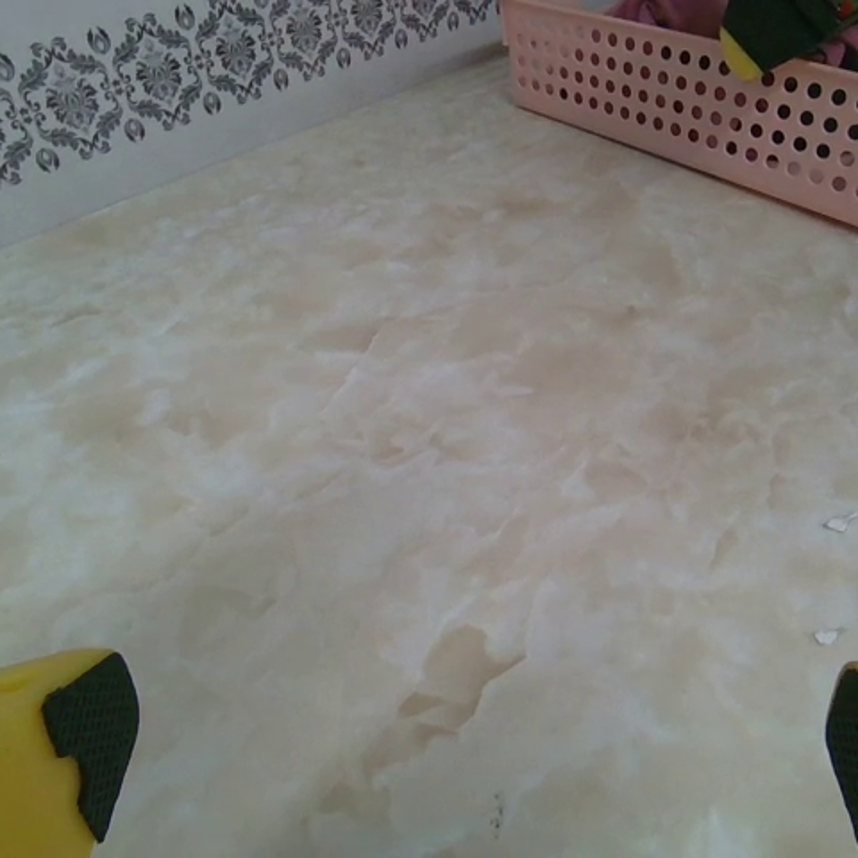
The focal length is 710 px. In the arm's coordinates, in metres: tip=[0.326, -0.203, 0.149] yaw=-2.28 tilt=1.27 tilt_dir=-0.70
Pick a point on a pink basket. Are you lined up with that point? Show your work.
Pink basket: at (753, 108)
Spot straight below the gripper: below the picture
Gap right in the picture ≈ 0.165 m
Gap up in the picture ≈ 0.401 m
Picture right, in the arm's axes = (cos(yaw), sin(yaw)) = (cos(-2.28), sin(-2.28)) = (-0.651, -0.759)
Picture up, in the arm's axes = (-sin(yaw), cos(yaw)) = (0.759, -0.651)
Move = gap right × picture right + gap up × picture up = 0.165 × (-0.651, -0.759) + 0.401 × (0.759, -0.651) = (0.197, -0.386) m
Target = tip + move = (0.326, -0.203) + (0.197, -0.386) = (0.523, -0.589) m
Length of the move = √(0.197² + (-0.386)²) = 0.433 m
Lined up (within 0.02 m)? 0.433 ≥ 0.02, so no
